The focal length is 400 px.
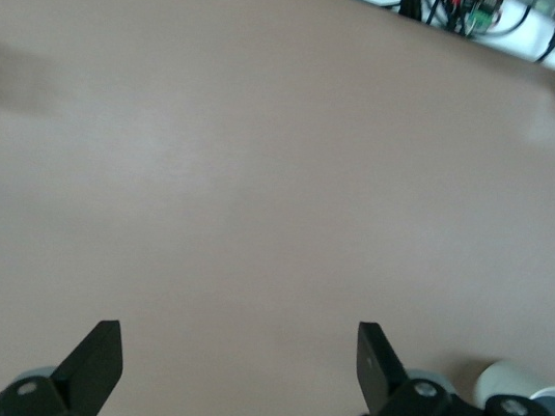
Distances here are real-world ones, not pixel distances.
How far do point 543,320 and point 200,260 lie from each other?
0.475m

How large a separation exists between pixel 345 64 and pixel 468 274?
33.5cm

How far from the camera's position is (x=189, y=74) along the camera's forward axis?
22.01 inches

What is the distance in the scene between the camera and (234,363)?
55.7cm

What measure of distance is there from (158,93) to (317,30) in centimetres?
24.3

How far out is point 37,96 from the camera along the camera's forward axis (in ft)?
1.830

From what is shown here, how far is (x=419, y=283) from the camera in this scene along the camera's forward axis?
559mm

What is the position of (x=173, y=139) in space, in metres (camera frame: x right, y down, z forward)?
(-0.146, -0.096, 0.558)

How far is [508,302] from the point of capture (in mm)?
559

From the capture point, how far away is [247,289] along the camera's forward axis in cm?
55.8

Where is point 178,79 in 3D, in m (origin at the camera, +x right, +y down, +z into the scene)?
(-0.140, -0.182, 0.559)

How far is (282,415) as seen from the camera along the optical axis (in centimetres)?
55.7

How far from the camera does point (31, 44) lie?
1.831ft

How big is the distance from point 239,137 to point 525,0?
429 mm

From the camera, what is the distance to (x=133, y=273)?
1.827 ft

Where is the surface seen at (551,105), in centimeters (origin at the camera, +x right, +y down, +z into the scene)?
(38.1, -14.3, 56.3)

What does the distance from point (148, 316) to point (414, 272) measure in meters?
0.372

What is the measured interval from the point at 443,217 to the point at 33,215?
0.574m
